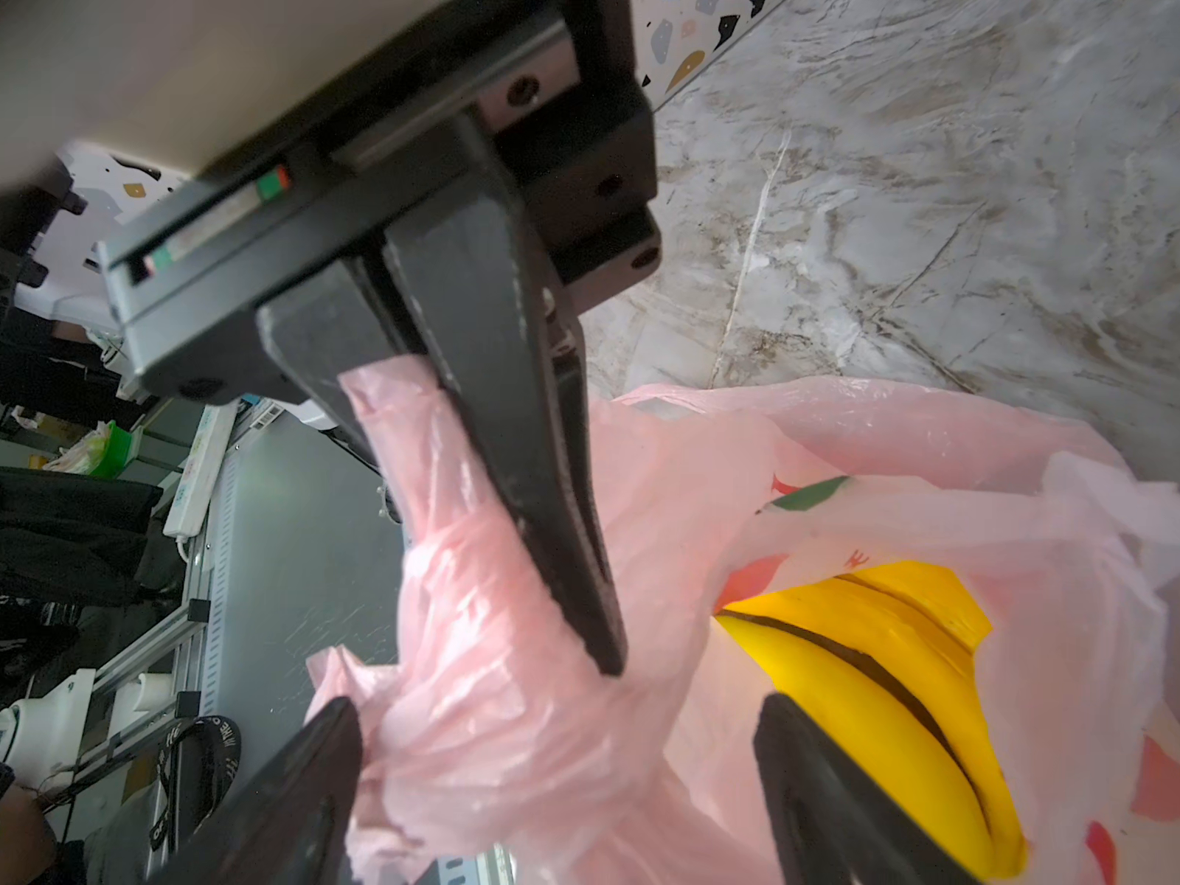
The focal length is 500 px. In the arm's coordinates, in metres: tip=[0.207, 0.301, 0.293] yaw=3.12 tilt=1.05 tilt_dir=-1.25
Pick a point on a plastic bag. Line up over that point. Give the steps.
Plastic bag: at (529, 754)
Where the gripper would land: (563, 721)
Error right in the image: about 0.006 m (as if seen from straight overhead; perspective puts the point's pixel left of the landing spot)
Error up in the image: about -0.004 m
Image right, in the arm's axes = (cos(yaw), sin(yaw)) = (cos(3.12), sin(3.12)) = (-1.000, 0.022)
Image up, in the arm's axes = (-sin(yaw), cos(yaw)) = (-0.022, -1.000)
Move = error right * image right + error up * image up = 0.006 * (-1.000, 0.022) + (-0.004) * (-0.022, -1.000) = (-0.006, 0.004) m
New position = tip + move = (0.207, 0.301) + (-0.006, 0.004) = (0.201, 0.305) m
Distance to move = sqrt((-0.006)^2 + 0.004^2) = 0.007 m
Lined up to begin with (within 0.02 m)? 0.007 < 0.02, so yes
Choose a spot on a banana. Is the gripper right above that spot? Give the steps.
Banana: at (853, 708)
Where the gripper would land: (563, 721)
Error right in the image: about 0.040 m
Error up in the image: about 0.007 m
Image right, in the arm's axes = (cos(yaw), sin(yaw)) = (cos(3.12), sin(3.12)) = (-1.000, 0.022)
Image up, in the arm's axes = (-sin(yaw), cos(yaw)) = (-0.022, -1.000)
Move = error right * image right + error up * image up = 0.040 * (-1.000, 0.022) + 0.007 * (-0.022, -1.000) = (-0.040, -0.006) m
New position = tip + move = (0.207, 0.301) + (-0.040, -0.006) = (0.167, 0.295) m
Distance to move = sqrt((-0.040)^2 + (-0.006)^2) = 0.040 m
Lined up (within 0.02 m)? 0.040 >= 0.02, so no
